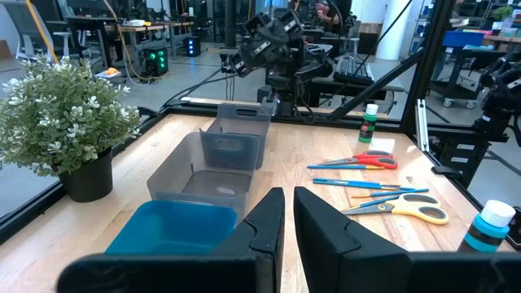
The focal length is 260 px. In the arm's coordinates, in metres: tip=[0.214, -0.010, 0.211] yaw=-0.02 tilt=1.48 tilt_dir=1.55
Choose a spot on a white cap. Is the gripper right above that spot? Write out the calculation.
White cap: at (498, 212)
Where the gripper would land: below the picture
Error right in the picture ≈ 0.279 m
Error up in the picture ≈ 0.159 m
Picture right, in the arm's axes = (cos(yaw), sin(yaw)) = (cos(-0.02), sin(-0.02)) = (1.000, -0.020)
Picture up, in the arm's axes = (-sin(yaw), cos(yaw)) = (0.020, 1.000)
Move = error right · picture right + error up · picture up = 0.279 · (1.000, -0.020) + 0.159 · (0.020, 1.000) = (0.282, 0.153) m
Goal = tip + move = (0.214, -0.010) + (0.282, 0.153) = (0.496, 0.143) m
Length of the move = √(0.282² + 0.153²) = 0.321 m
Lined up (within 0.02 m)? 0.321 ≥ 0.02, so no
